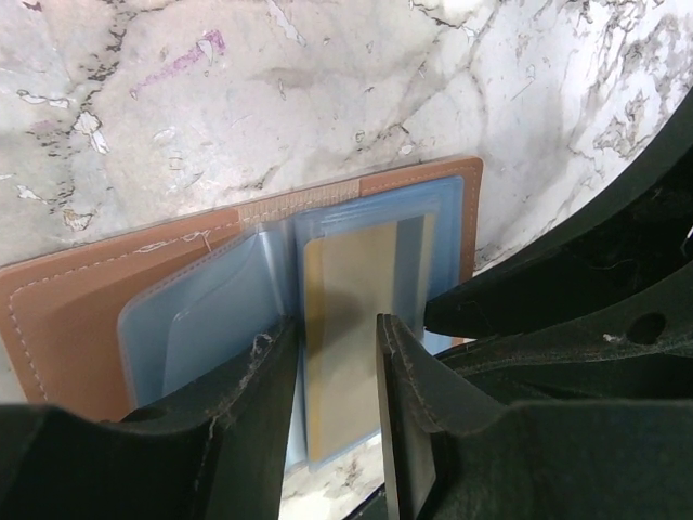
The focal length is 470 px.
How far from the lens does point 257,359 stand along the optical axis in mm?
103

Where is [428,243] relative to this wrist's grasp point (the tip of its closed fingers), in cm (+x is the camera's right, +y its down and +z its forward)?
(3.3, -2.7, 2.5)

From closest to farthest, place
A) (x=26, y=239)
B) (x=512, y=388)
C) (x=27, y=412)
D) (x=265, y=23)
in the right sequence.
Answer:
(x=27, y=412), (x=26, y=239), (x=265, y=23), (x=512, y=388)

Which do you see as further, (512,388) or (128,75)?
(512,388)

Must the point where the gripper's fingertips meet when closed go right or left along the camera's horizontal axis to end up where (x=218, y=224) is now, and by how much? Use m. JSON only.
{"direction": "left", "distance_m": 0.032}

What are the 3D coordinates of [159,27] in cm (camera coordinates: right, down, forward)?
(-4.2, -5.2, 10.6)

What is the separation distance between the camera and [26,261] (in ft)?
0.33

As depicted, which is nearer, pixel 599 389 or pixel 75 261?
pixel 75 261

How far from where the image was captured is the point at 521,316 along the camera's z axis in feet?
0.56

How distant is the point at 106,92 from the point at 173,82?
0.01 m

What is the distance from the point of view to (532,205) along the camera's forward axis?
23.8 centimetres

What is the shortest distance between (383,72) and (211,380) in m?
0.11

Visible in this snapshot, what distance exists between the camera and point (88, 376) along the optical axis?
115 millimetres

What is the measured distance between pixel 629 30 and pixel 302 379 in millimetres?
261

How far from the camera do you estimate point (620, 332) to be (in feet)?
0.37

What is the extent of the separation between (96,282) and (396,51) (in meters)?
0.11

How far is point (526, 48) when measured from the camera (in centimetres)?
19.8

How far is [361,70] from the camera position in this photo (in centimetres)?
14.6

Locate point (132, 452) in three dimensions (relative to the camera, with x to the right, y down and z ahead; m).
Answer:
(-0.020, 0.018, 0.044)

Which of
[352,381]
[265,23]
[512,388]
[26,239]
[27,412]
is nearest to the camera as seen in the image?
[27,412]

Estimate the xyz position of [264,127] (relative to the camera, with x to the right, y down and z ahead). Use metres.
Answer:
(-0.022, -0.036, 0.130)

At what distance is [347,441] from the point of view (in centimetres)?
18.3

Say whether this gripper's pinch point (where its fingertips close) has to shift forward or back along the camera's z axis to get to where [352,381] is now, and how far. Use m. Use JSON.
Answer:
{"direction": "forward", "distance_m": 0.024}

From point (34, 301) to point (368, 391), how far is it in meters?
0.12

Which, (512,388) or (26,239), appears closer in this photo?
(26,239)

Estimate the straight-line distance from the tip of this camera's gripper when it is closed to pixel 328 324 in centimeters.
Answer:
0.7

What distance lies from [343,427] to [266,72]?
0.418ft
